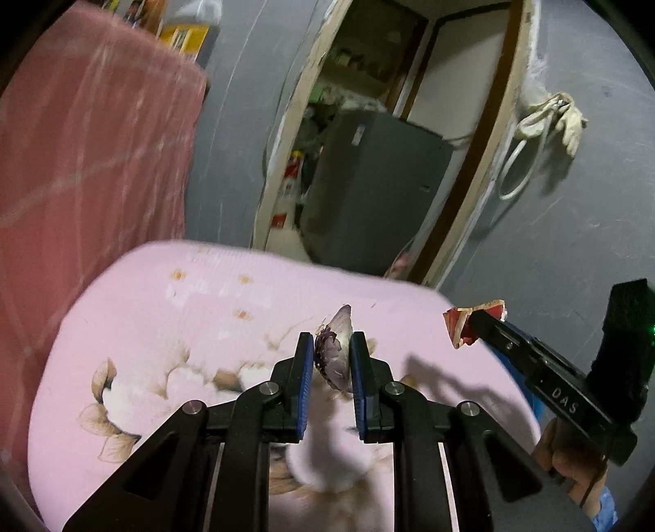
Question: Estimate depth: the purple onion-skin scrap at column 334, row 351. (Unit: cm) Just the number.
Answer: 10.5

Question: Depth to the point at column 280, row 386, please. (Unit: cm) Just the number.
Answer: 7.8

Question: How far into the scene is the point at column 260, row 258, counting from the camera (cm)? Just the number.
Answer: 28.8

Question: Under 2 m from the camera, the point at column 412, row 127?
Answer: yes

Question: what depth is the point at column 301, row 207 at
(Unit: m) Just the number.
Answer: 1.607

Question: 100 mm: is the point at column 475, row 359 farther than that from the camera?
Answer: yes

